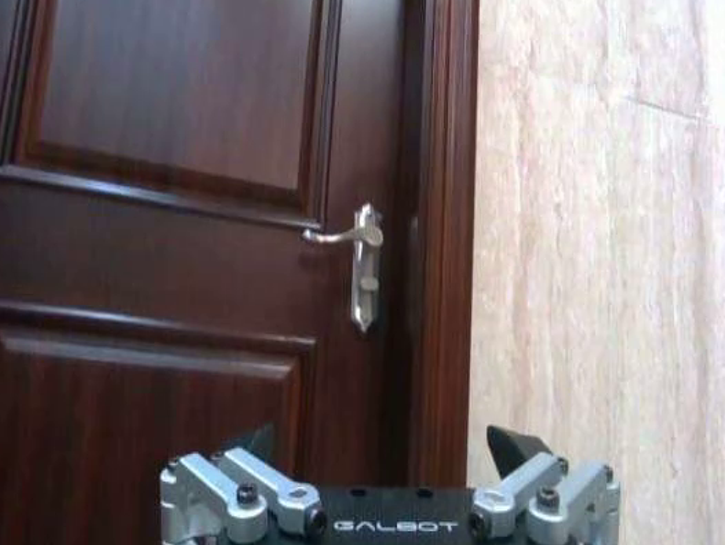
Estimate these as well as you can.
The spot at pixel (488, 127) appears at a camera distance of 66.7 cm.
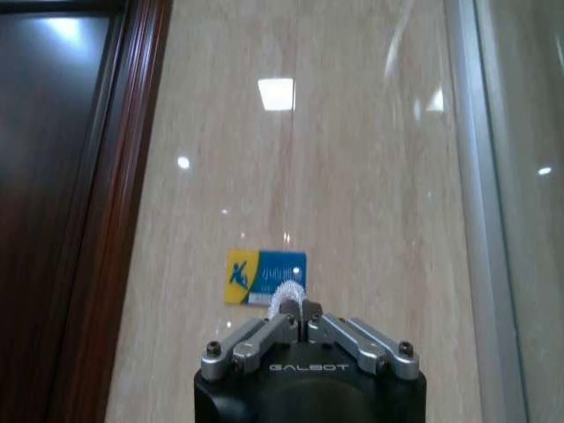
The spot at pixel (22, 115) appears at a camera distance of 66.4 cm.
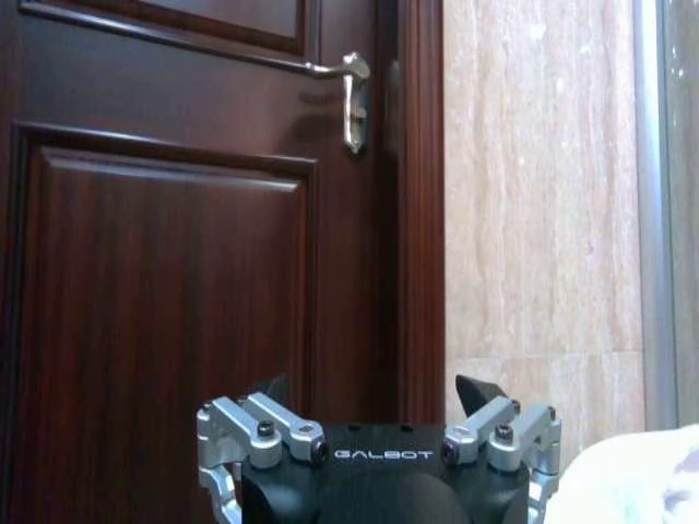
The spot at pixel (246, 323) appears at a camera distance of 59.5 cm.
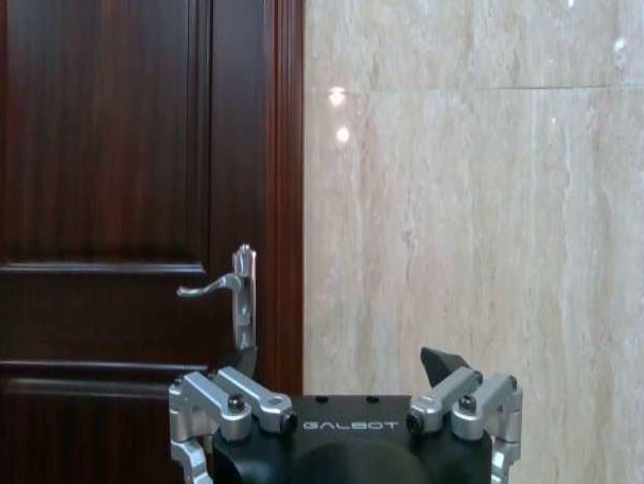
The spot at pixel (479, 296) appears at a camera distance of 48.8 cm.
